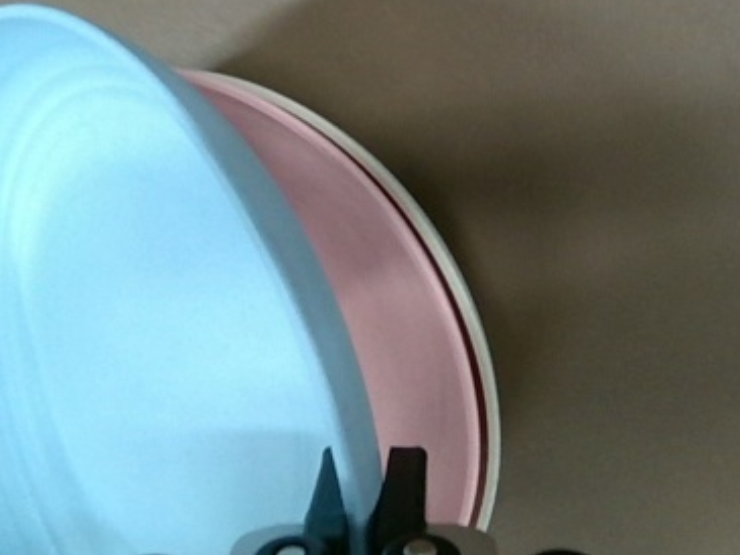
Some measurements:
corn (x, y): no corn in this image
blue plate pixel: (98, 325)
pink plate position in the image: (402, 325)
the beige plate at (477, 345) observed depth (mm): 201
